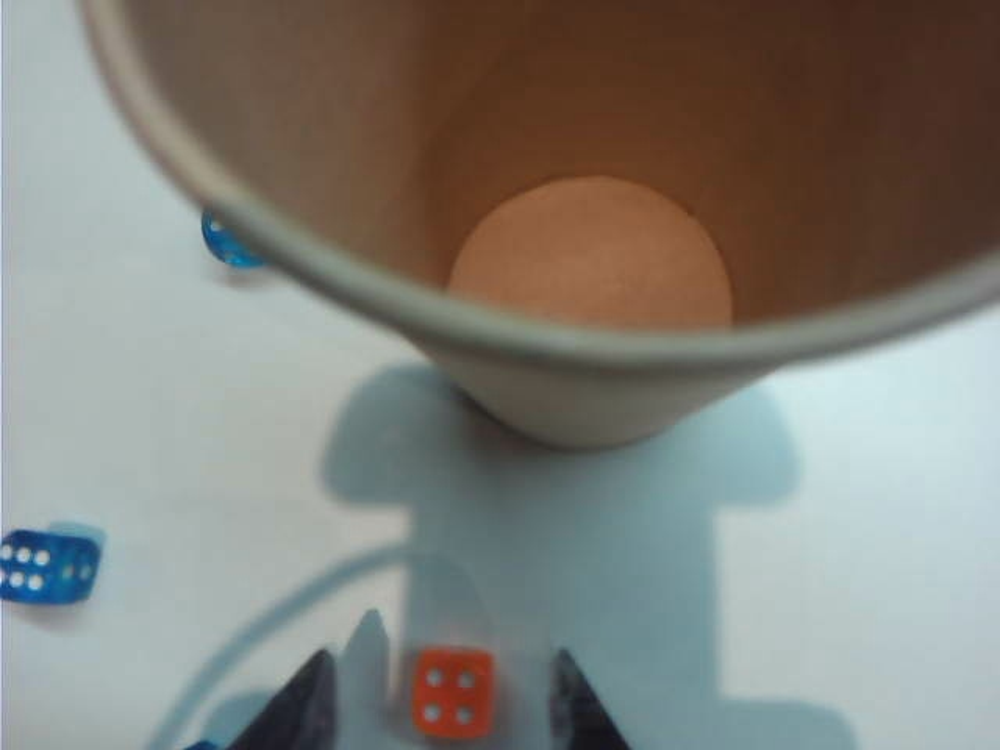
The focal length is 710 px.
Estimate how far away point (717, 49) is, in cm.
9.8
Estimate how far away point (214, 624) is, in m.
0.124
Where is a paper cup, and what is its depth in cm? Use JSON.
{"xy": [578, 336], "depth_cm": 3.7}
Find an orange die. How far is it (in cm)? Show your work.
Pixel: (453, 691)
Endpoints: (411, 690), (495, 695)
Size in the image = √((495 − 411)² + (695 − 690)²) = 84 px
Real size ≈ 1.3 cm
Depth = focal length × real size ÷ size in the image = 710 × 1.3 ÷ 84 = 11.0 cm
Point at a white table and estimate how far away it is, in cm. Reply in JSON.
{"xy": [127, 407], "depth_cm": 13.5}
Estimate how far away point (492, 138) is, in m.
0.118
